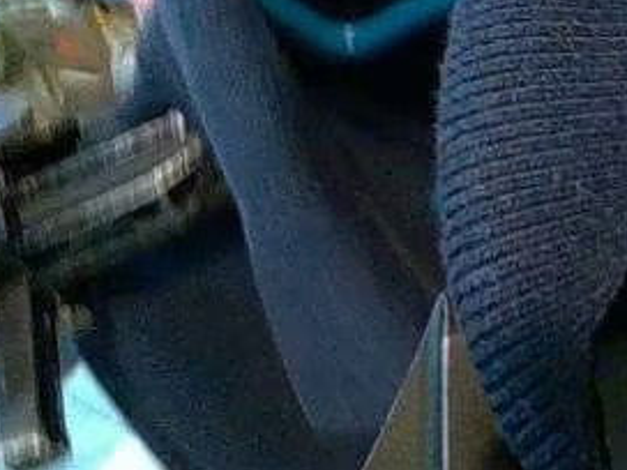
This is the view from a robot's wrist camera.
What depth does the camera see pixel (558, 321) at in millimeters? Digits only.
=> 70
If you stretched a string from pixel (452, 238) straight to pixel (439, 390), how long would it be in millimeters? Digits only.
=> 12
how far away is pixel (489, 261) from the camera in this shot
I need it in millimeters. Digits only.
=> 70
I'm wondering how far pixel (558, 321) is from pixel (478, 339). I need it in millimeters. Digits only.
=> 6
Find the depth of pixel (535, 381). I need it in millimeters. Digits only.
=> 70
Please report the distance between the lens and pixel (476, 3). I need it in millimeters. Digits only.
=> 73
